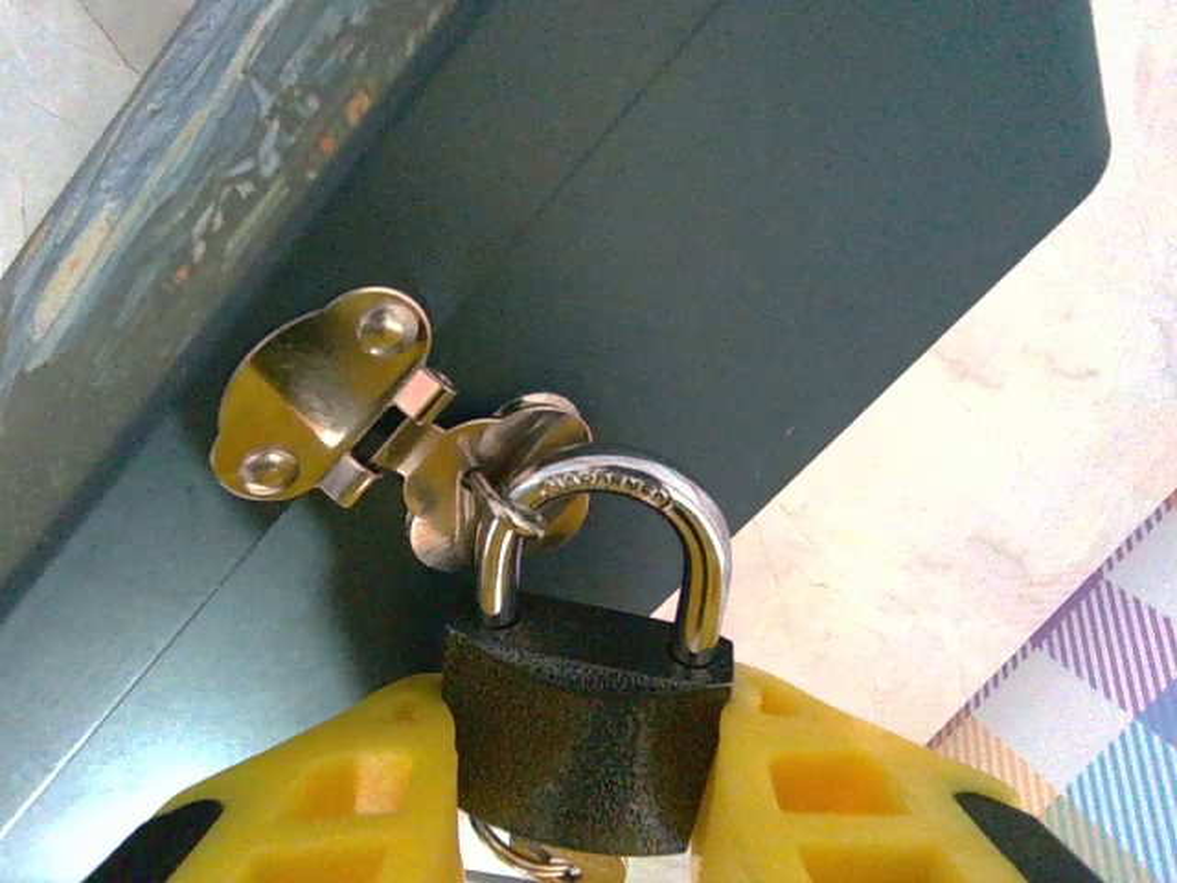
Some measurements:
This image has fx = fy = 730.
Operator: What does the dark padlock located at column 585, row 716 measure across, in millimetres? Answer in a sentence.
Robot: To fit around the dark padlock located at column 585, row 716, the fingers should spread 31 mm.
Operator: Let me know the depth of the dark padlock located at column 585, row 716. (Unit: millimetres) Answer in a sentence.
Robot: The distance between the camera and the dark padlock located at column 585, row 716 comes out to 75 mm.
